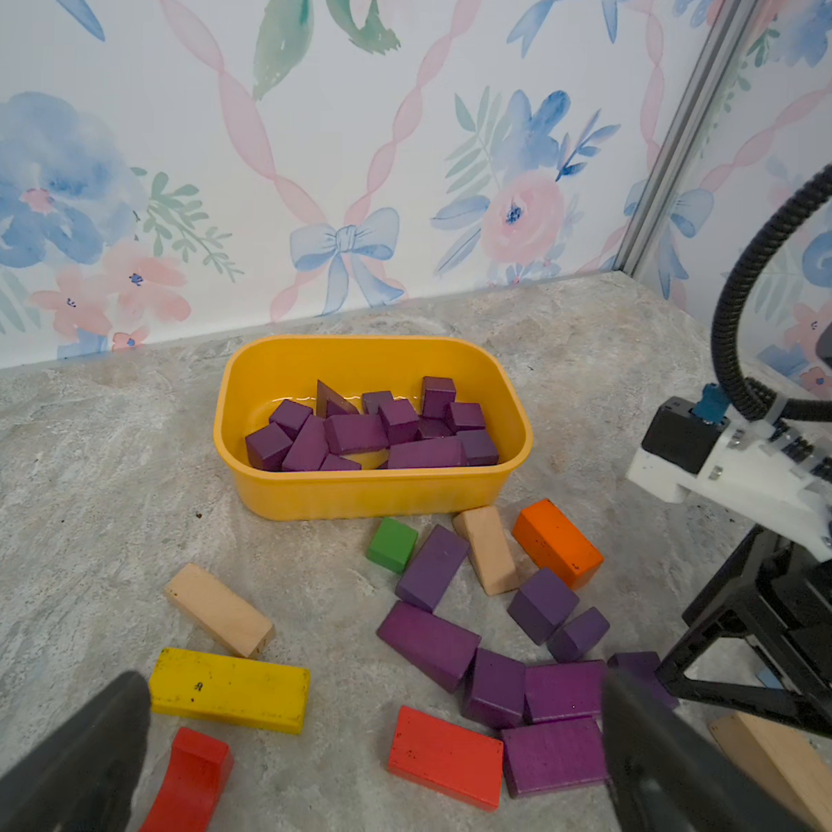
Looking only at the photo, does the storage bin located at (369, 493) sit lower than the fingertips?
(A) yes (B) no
(B)
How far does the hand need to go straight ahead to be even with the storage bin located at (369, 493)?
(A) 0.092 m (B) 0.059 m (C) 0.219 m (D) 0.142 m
(C)
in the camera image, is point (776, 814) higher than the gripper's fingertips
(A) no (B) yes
(A)
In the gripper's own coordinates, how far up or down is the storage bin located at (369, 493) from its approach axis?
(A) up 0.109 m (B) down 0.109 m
(B)
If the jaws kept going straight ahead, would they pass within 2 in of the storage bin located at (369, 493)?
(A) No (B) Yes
(A)
